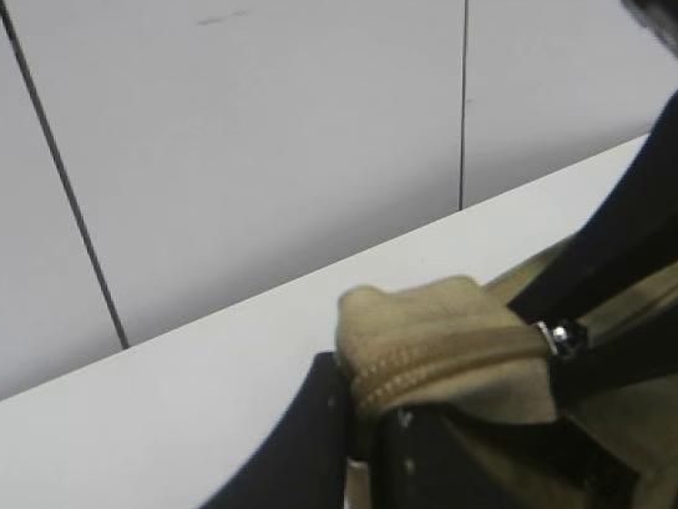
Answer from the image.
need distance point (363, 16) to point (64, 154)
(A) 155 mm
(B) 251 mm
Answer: B
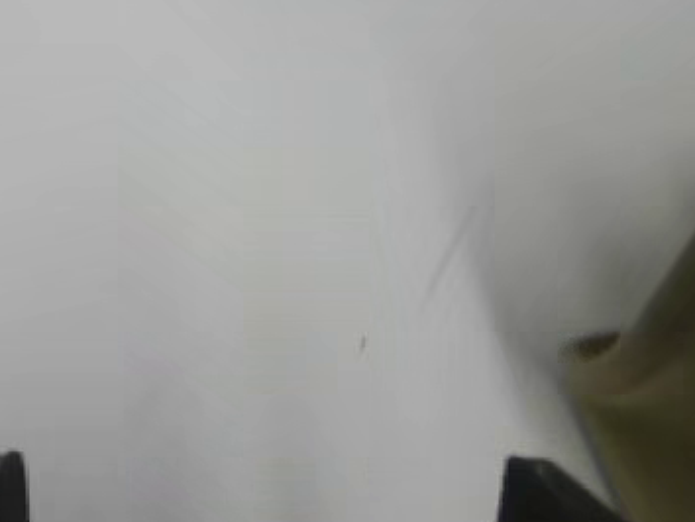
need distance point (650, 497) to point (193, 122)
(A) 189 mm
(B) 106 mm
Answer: A
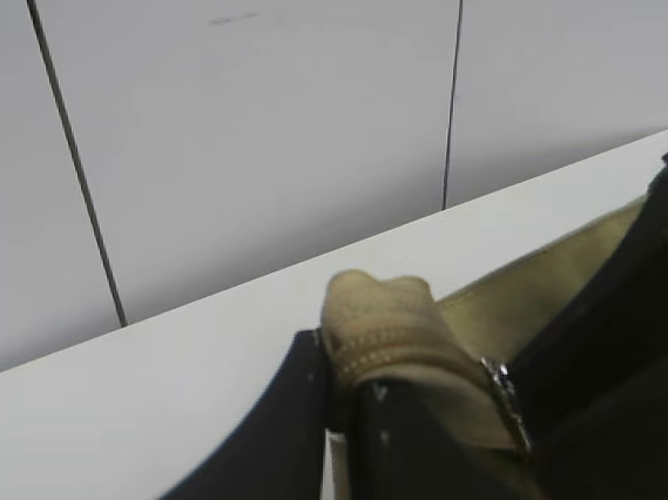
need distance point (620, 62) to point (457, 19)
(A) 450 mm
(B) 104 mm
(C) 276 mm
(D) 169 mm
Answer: C
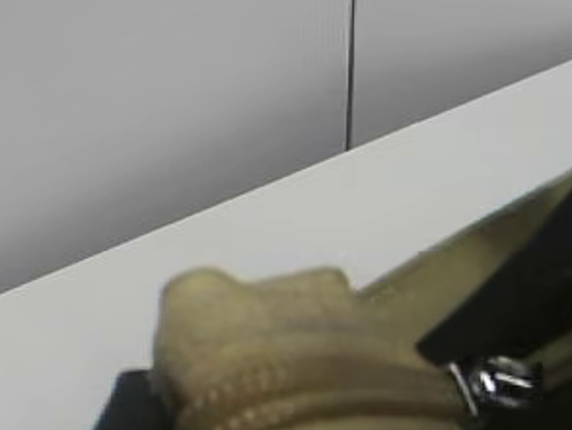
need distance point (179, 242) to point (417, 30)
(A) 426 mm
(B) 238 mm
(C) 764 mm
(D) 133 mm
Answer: B
